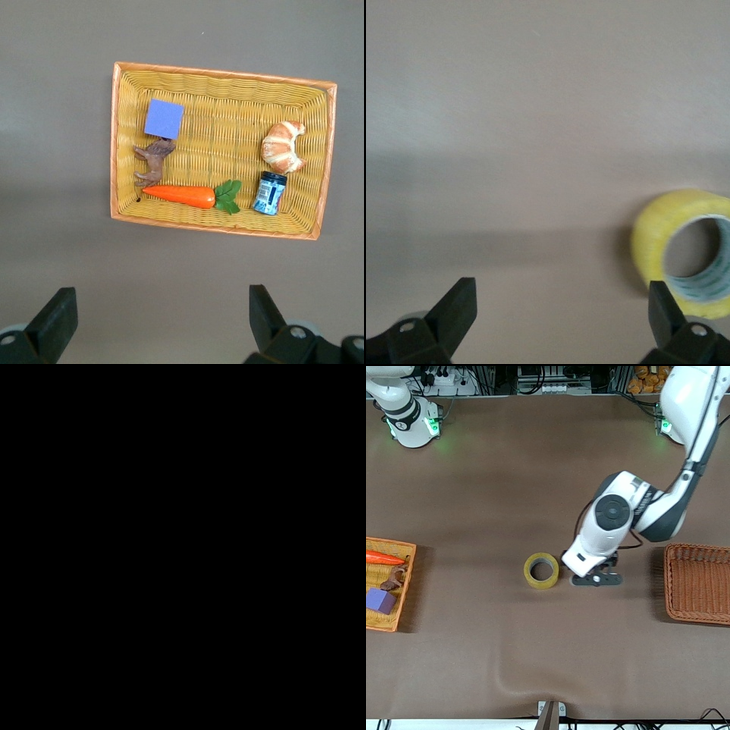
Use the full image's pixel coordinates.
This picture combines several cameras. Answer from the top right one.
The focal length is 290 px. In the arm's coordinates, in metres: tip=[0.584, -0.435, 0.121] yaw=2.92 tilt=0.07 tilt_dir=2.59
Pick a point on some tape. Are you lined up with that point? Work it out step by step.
Tape: at (677, 208)
Spot straight below the gripper: (562, 234)
Offset right in the picture ≈ 0.093 m
Offset up in the picture ≈ 0.033 m
Picture right, in the arm's axes = (cos(yaw), sin(yaw)) = (cos(2.92), sin(2.92)) = (-0.976, 0.220)
Picture up, in the arm's axes = (-sin(yaw), cos(yaw)) = (-0.220, -0.976)
Move = offset right · picture right + offset up · picture up = 0.093 · (-0.976, 0.220) + 0.033 · (-0.220, -0.976) = (-0.098, -0.012) m
Target = tip + move = (0.584, -0.435) + (-0.098, -0.012) = (0.486, -0.447) m
Distance to move = √((-0.098)² + (-0.012)²) = 0.099 m
Lined up (within 0.02 m)? 0.099 ≥ 0.02, so no
